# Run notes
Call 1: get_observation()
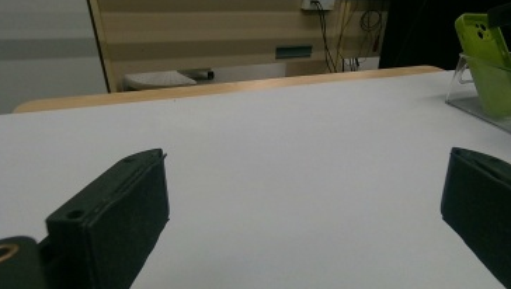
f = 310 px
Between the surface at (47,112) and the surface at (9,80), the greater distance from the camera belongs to the surface at (9,80).
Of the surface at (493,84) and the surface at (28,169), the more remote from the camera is the surface at (493,84).
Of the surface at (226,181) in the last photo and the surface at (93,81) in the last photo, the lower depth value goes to the surface at (226,181) in the last photo.
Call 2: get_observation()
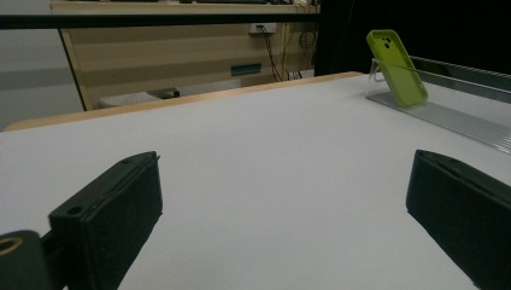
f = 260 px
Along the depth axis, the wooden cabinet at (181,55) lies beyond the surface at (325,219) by 46.6 inches.
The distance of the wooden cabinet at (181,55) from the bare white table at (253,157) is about 50.1 inches.
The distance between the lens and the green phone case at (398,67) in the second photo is 16.8 inches.
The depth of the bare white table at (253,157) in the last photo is 12.2 inches.
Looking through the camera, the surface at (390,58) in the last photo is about 19.0 inches away.
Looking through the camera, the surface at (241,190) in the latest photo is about 10.1 inches away.
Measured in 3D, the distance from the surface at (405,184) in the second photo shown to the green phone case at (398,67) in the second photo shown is 9.5 inches.
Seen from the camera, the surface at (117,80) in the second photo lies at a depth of 52.0 inches.
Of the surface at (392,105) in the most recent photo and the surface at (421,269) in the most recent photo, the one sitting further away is the surface at (392,105) in the most recent photo.
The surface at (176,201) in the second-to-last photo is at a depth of 9.7 inches.
